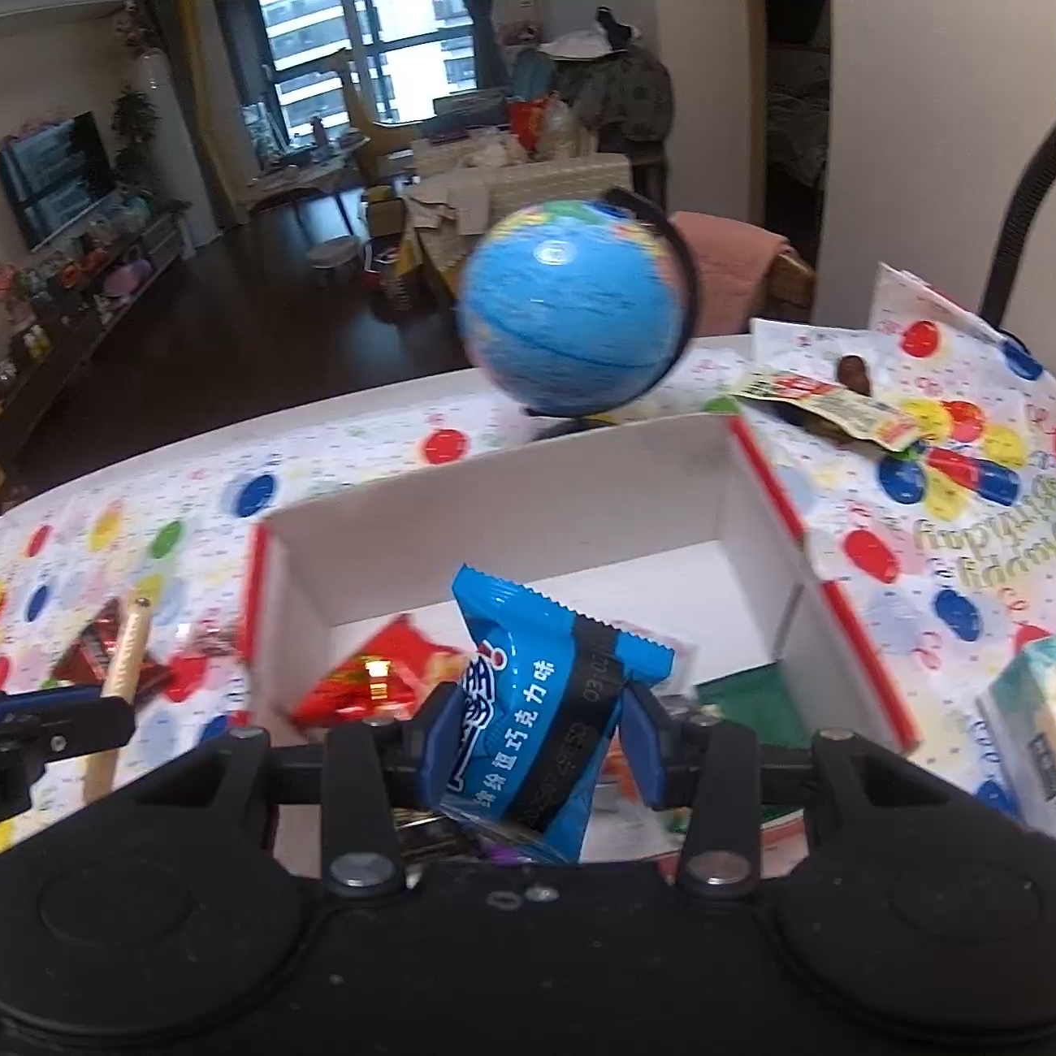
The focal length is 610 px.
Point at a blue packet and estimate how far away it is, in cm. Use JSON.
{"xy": [547, 691], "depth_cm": 13.8}
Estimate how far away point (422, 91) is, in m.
3.538
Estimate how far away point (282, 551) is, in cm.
33.0
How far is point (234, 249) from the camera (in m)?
3.367
